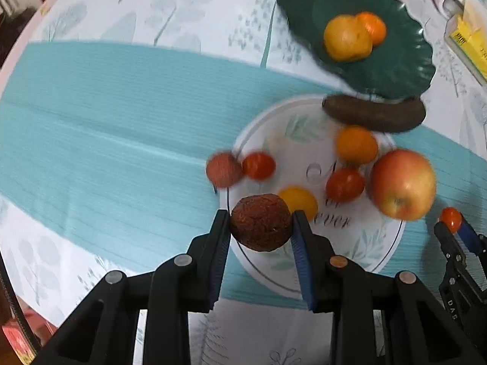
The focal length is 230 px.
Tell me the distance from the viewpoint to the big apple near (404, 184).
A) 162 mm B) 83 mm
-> A
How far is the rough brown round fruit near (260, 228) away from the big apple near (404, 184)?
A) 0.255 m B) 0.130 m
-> B
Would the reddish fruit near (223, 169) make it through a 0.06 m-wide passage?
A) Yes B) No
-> A
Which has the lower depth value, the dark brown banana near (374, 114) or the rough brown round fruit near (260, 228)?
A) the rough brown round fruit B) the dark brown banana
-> A
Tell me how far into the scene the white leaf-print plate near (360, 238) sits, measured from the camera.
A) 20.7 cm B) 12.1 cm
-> A
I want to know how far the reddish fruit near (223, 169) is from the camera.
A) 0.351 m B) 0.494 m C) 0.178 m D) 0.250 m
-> C
